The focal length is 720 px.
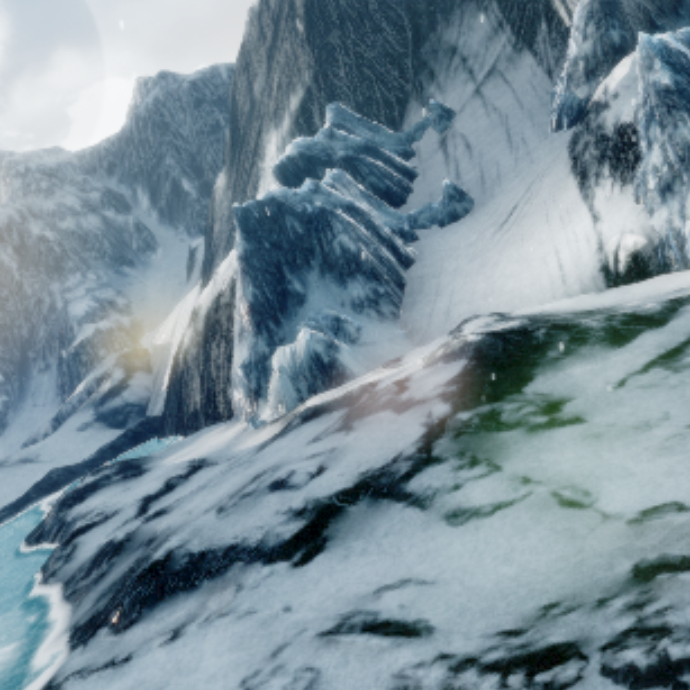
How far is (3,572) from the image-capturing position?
21056mm

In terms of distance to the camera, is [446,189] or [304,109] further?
[304,109]

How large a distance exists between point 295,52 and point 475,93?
1270 centimetres

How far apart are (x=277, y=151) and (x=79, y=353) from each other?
956 inches

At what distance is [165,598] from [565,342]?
8.35 metres

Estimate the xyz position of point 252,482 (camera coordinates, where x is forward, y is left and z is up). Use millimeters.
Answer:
(13691, 1841, -2653)

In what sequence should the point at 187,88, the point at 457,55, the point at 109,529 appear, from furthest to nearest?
the point at 187,88 → the point at 457,55 → the point at 109,529

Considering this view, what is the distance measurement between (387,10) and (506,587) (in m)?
41.0

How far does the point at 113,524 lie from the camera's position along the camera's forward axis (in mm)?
18176

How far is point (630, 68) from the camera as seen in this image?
81.8ft

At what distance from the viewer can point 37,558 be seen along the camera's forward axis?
20.5 meters

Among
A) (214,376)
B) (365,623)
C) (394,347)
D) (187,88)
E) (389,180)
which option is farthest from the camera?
(187,88)

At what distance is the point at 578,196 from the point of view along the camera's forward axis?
23.7 meters

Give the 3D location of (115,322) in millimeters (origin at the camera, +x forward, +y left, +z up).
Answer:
(56837, 18931, 1810)

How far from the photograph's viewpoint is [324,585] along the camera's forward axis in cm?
906

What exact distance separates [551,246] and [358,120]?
61.2ft

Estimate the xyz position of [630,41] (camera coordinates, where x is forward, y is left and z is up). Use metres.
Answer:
(27.31, -9.88, 10.74)

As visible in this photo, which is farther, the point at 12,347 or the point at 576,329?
the point at 12,347

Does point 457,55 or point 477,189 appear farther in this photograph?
point 457,55

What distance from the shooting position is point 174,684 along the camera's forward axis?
8.01 meters

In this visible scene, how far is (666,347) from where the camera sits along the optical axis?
12.2m

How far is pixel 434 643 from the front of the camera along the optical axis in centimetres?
655

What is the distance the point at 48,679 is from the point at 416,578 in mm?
6479
